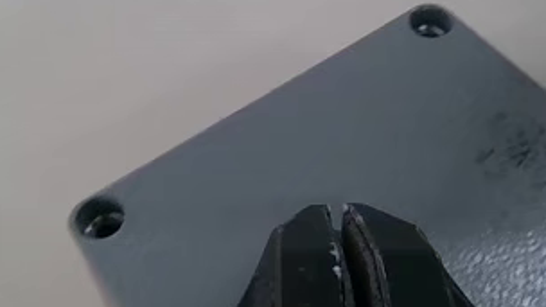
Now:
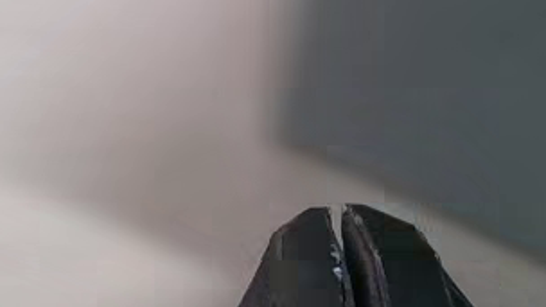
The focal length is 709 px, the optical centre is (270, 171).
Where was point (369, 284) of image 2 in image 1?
on the gripper
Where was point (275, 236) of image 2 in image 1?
on the gripper
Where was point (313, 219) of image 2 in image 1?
on the gripper
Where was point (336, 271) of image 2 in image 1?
on the gripper
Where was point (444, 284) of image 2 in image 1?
on the gripper
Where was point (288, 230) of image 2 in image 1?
on the gripper
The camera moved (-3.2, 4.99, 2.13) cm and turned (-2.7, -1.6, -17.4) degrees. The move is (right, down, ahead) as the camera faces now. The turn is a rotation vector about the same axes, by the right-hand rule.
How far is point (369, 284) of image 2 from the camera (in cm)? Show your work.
Same point in image 1: it moves with the camera, so can't triangulate
Estimated depth ≈ 7.3 cm
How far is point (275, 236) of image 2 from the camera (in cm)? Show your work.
Same point in image 1: it moves with the camera, so can't triangulate
Estimated depth ≈ 8.5 cm
